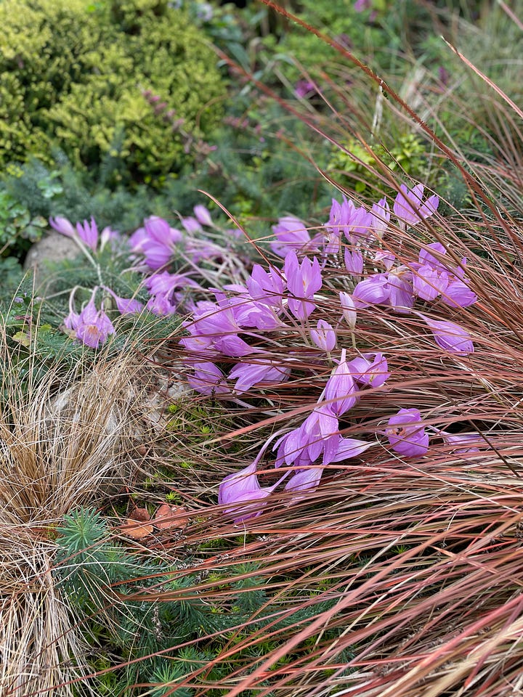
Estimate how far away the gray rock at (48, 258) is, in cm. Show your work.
Edge pixels: (74, 241), (33, 281)
Physical size ≈ 7.8 cm
Size in the image = √((74 − 33)² + (281 − 241)²) = 57 px
Focal length ≈ 810 px
Distance from the camera = focal length × physical size ÷ size in the image = 810 × 7.8 ÷ 57 = 110.8 cm
